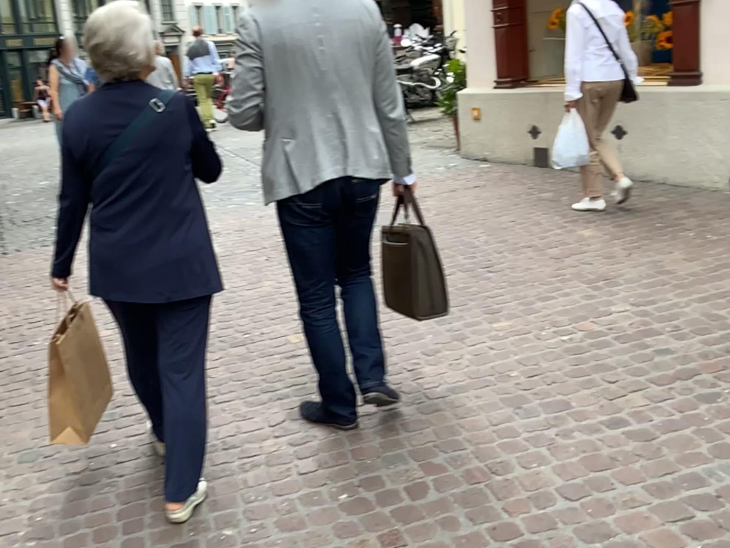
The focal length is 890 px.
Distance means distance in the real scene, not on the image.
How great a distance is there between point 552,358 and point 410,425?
2.50 ft

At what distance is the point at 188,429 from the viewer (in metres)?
2.88

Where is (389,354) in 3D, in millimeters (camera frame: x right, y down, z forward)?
(106, 354, 3941)

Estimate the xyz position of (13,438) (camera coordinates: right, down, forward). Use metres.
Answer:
(-1.43, 0.67, 3.54)

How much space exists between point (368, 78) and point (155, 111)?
76cm

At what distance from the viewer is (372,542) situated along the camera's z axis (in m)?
2.58

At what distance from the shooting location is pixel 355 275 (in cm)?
319

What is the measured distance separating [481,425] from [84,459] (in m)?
1.48

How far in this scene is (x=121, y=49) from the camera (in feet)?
8.28

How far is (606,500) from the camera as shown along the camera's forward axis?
2652 millimetres

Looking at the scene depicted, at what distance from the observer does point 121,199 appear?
8.58ft

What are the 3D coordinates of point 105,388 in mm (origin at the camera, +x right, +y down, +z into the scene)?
(-908, 399, 3061)

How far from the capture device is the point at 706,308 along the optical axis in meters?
4.03

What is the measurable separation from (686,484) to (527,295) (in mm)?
1860

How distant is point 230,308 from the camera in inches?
191

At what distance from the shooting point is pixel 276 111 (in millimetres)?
2876

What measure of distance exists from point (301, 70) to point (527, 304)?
1.99 m
